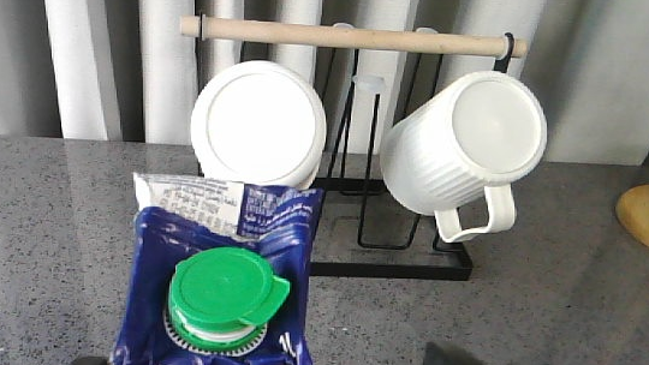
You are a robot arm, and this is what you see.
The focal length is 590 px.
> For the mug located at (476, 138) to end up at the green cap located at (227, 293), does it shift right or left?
left
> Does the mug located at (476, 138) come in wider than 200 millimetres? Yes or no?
no
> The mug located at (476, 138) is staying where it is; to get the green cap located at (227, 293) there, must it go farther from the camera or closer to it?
farther
